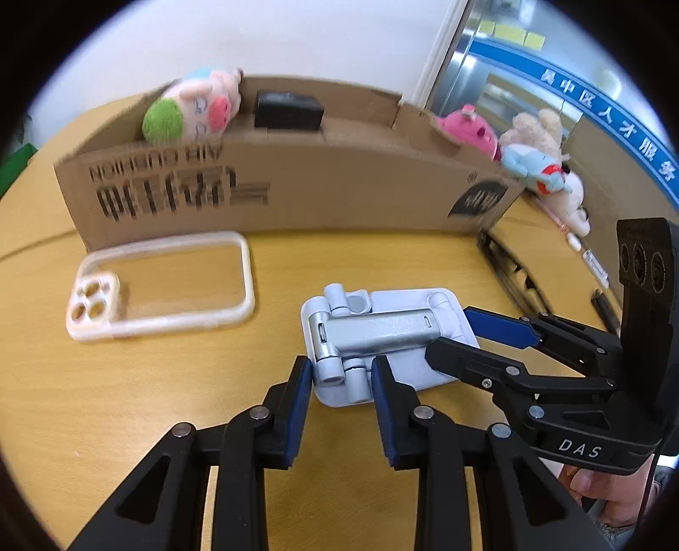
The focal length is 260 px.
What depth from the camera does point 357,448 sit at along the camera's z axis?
0.126m

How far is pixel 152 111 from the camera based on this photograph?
0.570 feet

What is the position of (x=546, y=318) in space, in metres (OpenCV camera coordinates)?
(0.145, 0.018, 0.142)

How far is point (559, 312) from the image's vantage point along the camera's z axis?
255 mm

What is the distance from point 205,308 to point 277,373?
63 millimetres

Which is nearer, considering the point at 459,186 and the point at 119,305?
the point at 119,305

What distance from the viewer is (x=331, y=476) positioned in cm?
11.4

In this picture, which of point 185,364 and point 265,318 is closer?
point 185,364

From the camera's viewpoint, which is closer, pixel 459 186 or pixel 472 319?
pixel 472 319

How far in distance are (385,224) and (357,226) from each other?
0.090 feet

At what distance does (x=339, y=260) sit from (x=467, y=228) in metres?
0.162

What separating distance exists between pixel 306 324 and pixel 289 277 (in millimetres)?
57

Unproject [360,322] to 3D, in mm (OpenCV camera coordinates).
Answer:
(10, 14, 129)

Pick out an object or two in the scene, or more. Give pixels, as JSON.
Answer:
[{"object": "clear phone case", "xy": [161, 284]}]

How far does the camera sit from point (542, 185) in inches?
15.86

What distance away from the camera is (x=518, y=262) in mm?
241

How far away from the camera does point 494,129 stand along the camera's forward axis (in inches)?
26.92

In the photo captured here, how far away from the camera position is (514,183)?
215 millimetres
